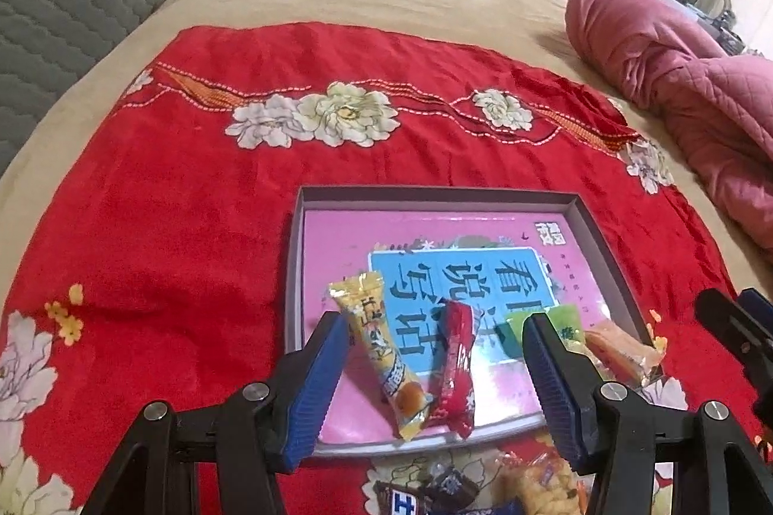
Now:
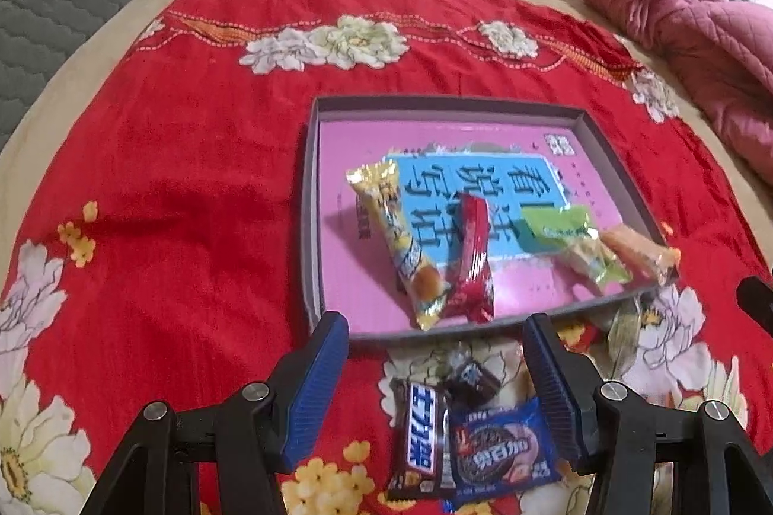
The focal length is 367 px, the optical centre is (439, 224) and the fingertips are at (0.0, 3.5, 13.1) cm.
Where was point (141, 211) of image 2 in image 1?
[124, 300]
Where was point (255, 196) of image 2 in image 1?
[238, 295]
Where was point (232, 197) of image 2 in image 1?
[215, 294]
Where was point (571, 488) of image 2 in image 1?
out of view
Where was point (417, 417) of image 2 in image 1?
out of view
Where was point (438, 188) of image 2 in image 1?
[424, 290]
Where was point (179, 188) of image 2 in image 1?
[161, 281]
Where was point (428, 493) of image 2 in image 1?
out of view
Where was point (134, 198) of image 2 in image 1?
[117, 285]
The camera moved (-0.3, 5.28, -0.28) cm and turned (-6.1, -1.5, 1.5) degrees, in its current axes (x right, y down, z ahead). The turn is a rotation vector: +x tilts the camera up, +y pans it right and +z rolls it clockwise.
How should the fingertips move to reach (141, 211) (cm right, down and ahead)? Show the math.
Match in image 1: (124, 300)
Lens distortion: too large to triangulate
Estimated depth ≈ 21.7 cm
Right of the camera ≈ -23.3 cm
Down from the camera ≈ -1.0 cm
Offset = (right, down, depth) - fingertips = (-23.3, -1.0, 21.7) - (0.0, 3.5, 13.1) = (-23.3, -4.5, 8.6) cm
Would closing now pinch that exact spot? no
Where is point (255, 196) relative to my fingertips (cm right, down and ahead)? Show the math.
Match in image 1: (238, 295)
Lens distortion: too large to triangulate
Estimated depth ≈ 25.5 cm
Right of the camera ≈ -14.1 cm
Down from the camera ≈ -2.1 cm
Offset = (right, down, depth) - fingertips = (-14.1, -2.1, 25.5) - (0.0, 3.5, 13.1) = (-14.1, -5.6, 12.4) cm
Would closing now pinch that exact spot? no
